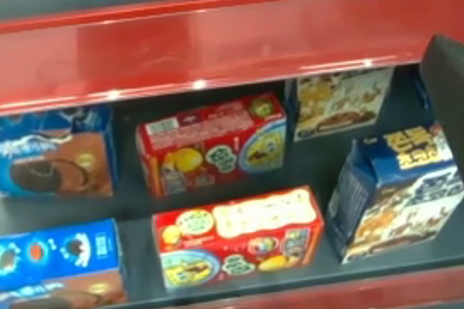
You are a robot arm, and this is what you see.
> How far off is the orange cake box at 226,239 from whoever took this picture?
439 mm
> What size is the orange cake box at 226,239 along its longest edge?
132 mm
